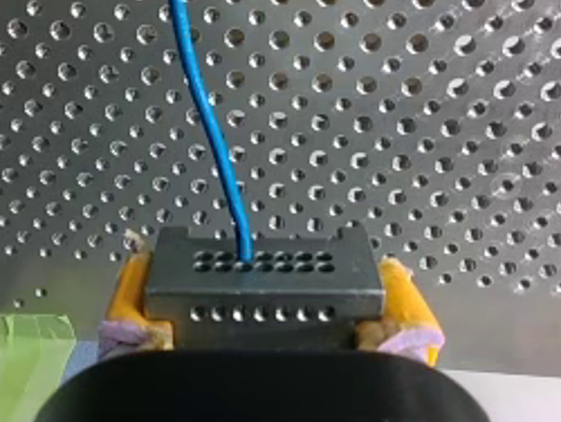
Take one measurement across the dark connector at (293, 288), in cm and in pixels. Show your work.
Actual size: about 4.1 cm
Edges: (142, 288), (382, 288)
Apparent size = 382 - 142 = 240 px
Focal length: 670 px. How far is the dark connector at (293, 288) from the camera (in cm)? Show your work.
Depth = focal length * actual size / apparent size = 670 * 4.1 / 240 = 11.4 cm
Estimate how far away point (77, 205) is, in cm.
35.6
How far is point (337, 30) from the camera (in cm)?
29.1
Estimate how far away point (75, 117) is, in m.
0.328
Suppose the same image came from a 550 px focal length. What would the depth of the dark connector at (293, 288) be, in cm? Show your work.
Depth = focal length * actual size / apparent size = 550 * 4.1 / 240 = 9.4 cm
